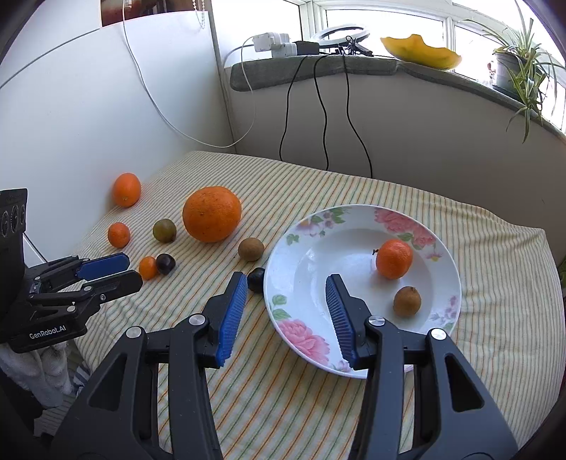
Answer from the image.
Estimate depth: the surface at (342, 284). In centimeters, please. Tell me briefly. The surface at (342, 284) is at a depth of 10.3 cm.
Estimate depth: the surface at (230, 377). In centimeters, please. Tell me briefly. The surface at (230, 377) is at a depth of 13.8 cm.
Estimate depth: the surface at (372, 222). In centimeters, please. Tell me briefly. The surface at (372, 222) is at a depth of 22.1 cm.
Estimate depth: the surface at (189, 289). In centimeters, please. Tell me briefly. The surface at (189, 289) is at a depth of 20.6 cm.
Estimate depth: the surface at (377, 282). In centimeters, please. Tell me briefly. The surface at (377, 282) is at a depth of 18.8 cm.
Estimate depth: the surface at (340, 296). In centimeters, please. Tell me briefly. The surface at (340, 296) is at a depth of 9.3 cm.
